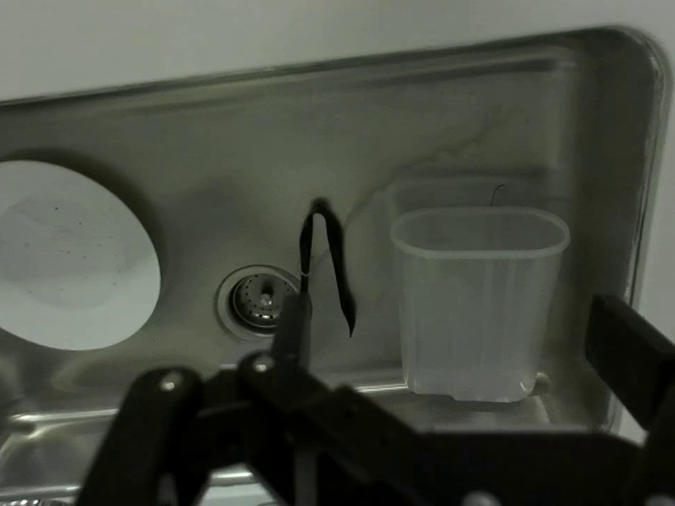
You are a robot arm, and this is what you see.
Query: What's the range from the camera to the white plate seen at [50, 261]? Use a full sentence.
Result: The estimated depth of the white plate seen at [50, 261] from the camera is 58.5 cm.
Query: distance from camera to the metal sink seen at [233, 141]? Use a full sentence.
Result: The depth at the metal sink seen at [233, 141] is 52.8 cm.
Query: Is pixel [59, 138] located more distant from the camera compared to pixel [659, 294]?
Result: Yes.
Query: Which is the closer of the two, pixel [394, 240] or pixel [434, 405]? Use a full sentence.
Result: In this photo, of pixel [394, 240] and pixel [434, 405], the one closer to the camera is pixel [394, 240].
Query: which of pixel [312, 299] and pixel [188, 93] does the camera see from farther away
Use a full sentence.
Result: Of pixel [312, 299] and pixel [188, 93], the one sitting further away is pixel [312, 299].
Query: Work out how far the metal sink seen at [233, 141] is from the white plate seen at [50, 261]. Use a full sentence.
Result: The distance from the metal sink seen at [233, 141] to the white plate seen at [50, 261] is 25.4 cm.
